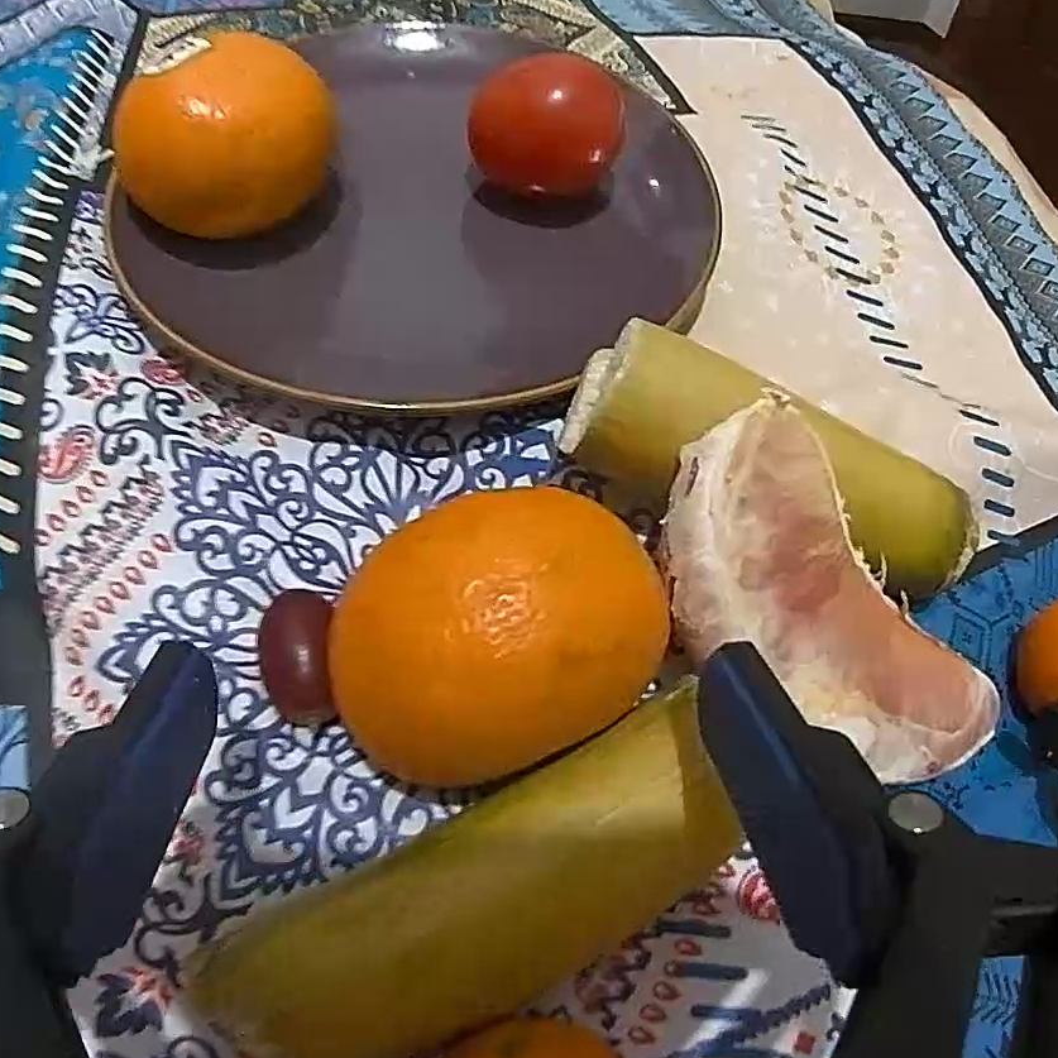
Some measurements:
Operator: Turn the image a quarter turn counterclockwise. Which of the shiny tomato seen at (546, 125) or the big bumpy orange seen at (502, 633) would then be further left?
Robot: the shiny tomato
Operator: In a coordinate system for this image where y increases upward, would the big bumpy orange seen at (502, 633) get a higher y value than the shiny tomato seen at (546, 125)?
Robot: no
